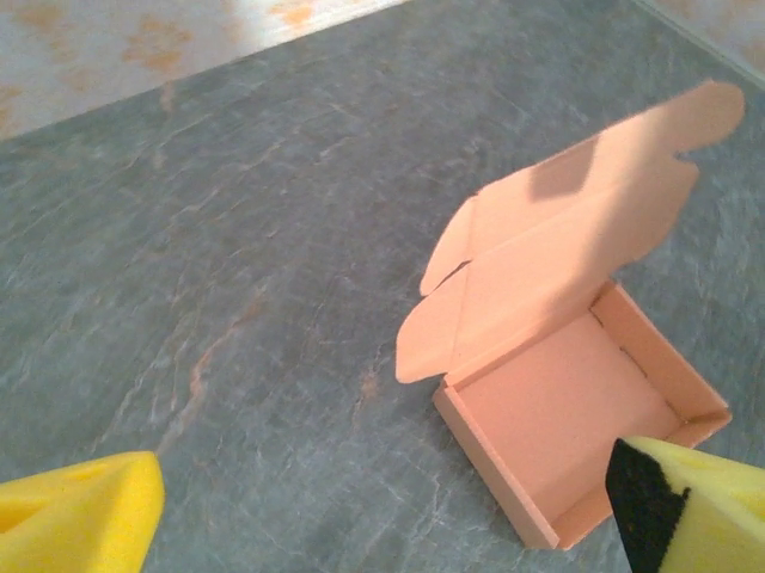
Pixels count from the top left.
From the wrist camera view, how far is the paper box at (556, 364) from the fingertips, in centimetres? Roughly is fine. 27
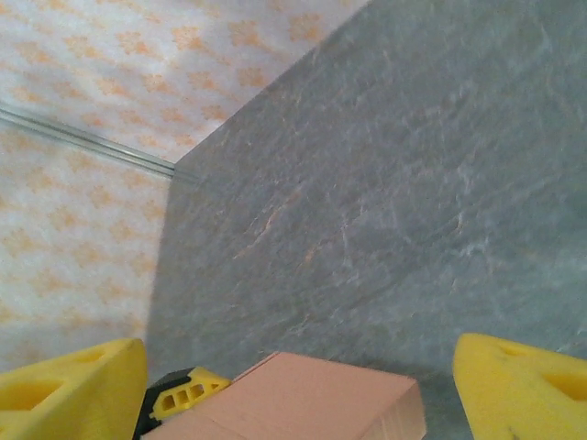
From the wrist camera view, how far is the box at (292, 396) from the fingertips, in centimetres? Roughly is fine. 19
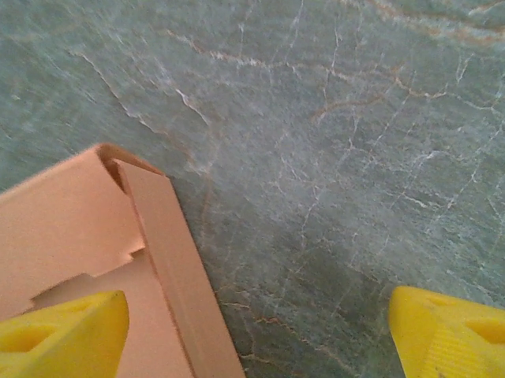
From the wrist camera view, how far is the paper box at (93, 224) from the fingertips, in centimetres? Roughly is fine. 6
